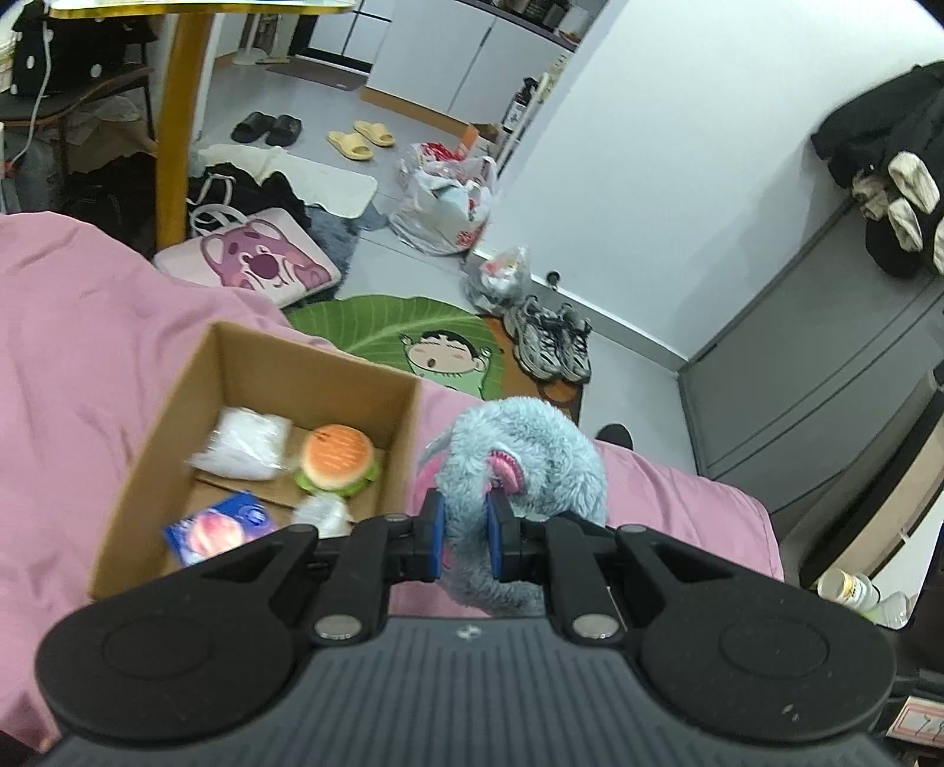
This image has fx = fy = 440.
(1) Which sits in front relative to the camera, the grey cabinet or the blue packet?
Solution: blue packet
(2) The burger toy less wide than 4 in?
Solution: yep
(3) camera to the pink bedsheet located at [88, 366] distance pls
Give it in inches.
Solution: 10.5
(4) Please report the distance between the lens and the pink bear cushion. Give it in inches.
Solution: 33.6
(5) Between the burger toy and the open cardboard box, which is further from where the shot was taken?
Solution: burger toy
